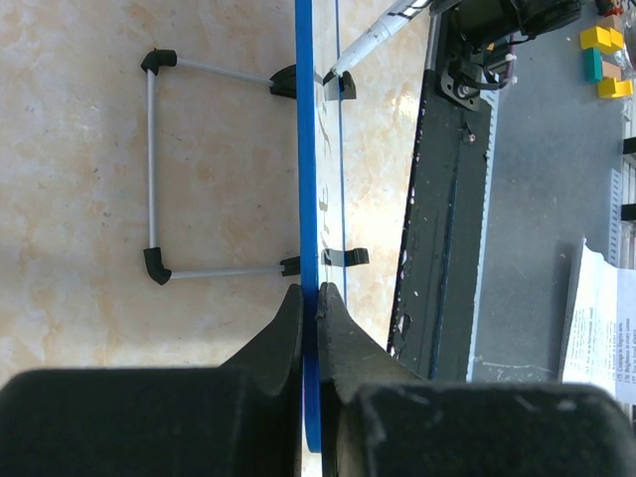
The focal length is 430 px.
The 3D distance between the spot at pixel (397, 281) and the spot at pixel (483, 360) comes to 16 cm.
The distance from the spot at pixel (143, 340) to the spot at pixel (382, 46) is 35 cm.
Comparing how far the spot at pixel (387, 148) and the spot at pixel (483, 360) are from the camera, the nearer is the spot at pixel (387, 148).
